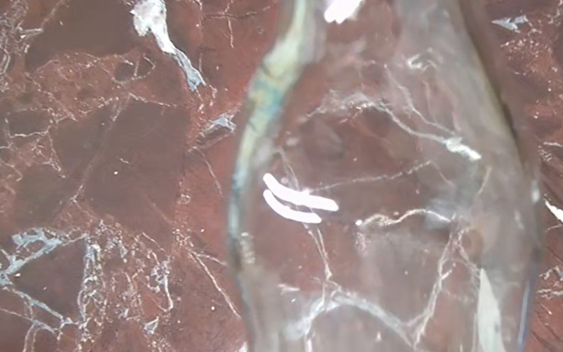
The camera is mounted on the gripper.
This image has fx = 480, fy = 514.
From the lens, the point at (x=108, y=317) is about 0.288 m away.
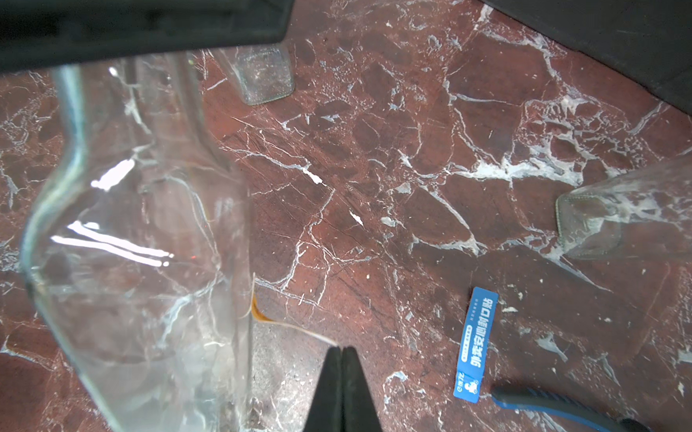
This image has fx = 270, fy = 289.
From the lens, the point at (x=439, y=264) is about 0.230 m away.
